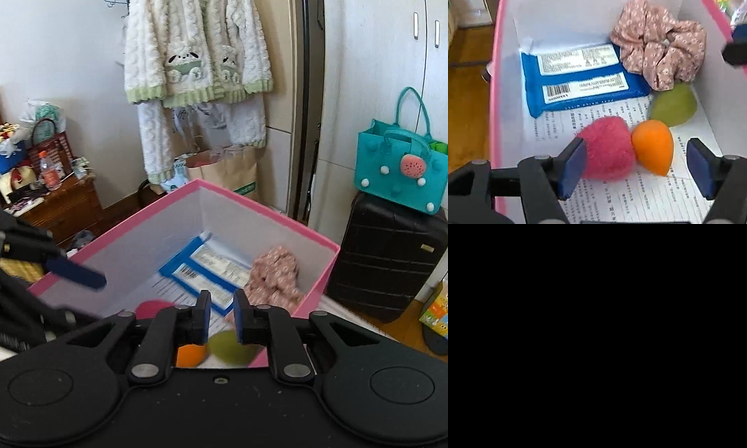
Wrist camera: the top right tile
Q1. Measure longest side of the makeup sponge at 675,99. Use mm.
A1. I make the makeup sponge at 675,99 about 54 mm.

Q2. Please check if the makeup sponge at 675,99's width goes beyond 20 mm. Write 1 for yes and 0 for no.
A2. 1

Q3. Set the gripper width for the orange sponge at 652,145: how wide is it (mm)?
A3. About 37 mm.

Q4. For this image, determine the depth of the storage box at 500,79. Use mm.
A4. Maybe 201 mm.

